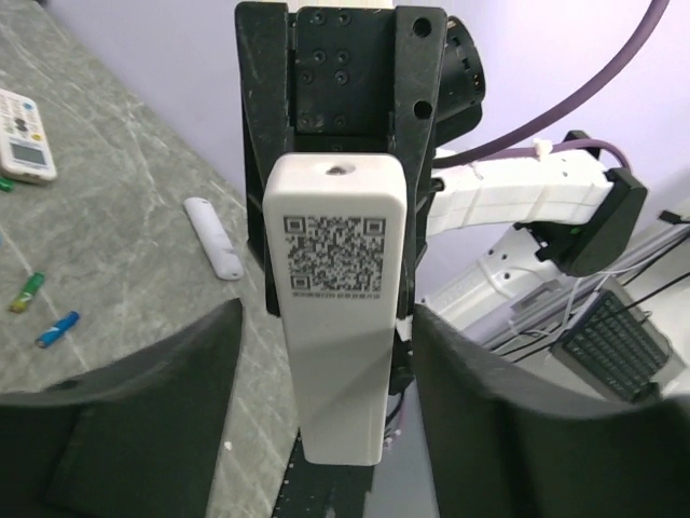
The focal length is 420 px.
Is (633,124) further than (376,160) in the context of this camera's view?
Yes

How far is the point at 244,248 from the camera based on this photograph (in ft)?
2.199

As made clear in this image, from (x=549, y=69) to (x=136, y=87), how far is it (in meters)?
0.705

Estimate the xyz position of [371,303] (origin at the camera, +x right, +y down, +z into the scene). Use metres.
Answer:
(0.008, 0.012, 0.123)

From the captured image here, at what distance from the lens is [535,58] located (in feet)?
2.150

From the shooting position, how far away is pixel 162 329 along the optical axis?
461 mm

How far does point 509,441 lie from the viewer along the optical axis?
7.0 cm

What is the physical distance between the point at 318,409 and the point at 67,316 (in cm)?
32.7

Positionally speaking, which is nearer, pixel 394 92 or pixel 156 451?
pixel 156 451

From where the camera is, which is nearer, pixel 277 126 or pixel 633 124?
pixel 277 126

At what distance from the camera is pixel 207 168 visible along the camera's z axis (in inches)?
29.16

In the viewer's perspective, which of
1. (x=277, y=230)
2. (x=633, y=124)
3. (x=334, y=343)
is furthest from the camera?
(x=633, y=124)

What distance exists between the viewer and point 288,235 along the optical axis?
0.356ft

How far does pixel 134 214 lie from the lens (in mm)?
540

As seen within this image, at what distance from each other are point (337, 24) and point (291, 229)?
4.03 inches

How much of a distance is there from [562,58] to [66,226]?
72.6cm

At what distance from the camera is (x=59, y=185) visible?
48.1 cm

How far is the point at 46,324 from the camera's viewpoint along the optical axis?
1.228 feet

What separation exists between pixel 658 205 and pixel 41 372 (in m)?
0.889

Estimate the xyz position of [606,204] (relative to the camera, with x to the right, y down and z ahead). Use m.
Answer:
(0.234, -0.051, 0.373)

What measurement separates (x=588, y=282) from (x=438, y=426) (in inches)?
29.39

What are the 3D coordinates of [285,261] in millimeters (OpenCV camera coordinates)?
(-16, 0, 114)

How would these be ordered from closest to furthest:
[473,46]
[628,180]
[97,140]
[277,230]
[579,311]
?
[277,230] → [473,46] → [628,180] → [97,140] → [579,311]
